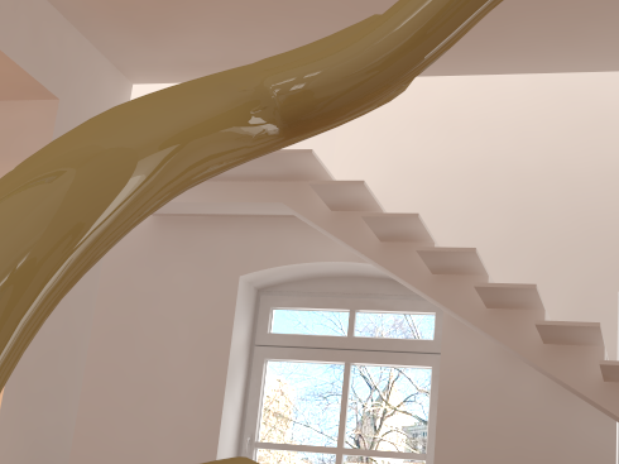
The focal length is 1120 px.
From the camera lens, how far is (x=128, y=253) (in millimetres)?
7319

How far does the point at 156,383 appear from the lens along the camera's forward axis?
6988 millimetres

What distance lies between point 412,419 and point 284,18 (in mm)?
4219

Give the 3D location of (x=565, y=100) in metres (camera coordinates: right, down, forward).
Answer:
(1.56, -0.80, 6.77)

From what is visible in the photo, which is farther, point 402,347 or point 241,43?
point 402,347

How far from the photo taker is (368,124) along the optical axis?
7.11 meters

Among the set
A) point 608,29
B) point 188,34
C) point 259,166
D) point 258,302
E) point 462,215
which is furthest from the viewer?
point 258,302

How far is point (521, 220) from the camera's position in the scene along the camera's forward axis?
21.8 ft

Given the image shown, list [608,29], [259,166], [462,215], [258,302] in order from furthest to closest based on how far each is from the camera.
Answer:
[258,302] > [462,215] > [259,166] > [608,29]

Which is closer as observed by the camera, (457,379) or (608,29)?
(608,29)

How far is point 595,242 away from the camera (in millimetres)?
6467

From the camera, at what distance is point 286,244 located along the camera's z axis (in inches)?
276

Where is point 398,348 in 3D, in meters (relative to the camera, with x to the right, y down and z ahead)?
(0.55, 0.71, 6.96)

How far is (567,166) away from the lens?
21.8 ft

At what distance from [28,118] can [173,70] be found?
870mm

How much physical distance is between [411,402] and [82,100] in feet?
13.2

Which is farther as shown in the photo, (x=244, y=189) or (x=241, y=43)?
(x=244, y=189)

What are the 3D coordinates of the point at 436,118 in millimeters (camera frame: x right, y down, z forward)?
(796, -713, 6981)

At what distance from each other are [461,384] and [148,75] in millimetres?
2483

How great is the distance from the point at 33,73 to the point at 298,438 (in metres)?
4.43

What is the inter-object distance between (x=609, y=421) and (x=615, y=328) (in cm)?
52

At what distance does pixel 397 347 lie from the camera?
6.96m

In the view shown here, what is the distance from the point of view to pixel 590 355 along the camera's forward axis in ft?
18.5
